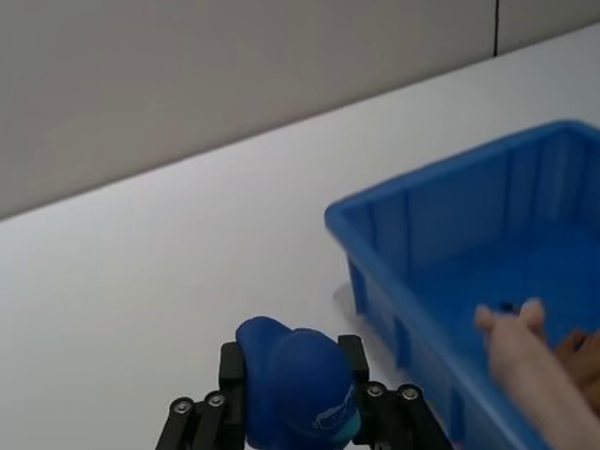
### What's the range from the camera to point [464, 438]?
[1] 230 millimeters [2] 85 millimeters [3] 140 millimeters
1

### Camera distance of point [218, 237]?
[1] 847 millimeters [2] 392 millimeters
2

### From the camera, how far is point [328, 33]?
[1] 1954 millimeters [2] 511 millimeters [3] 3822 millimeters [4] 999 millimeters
2

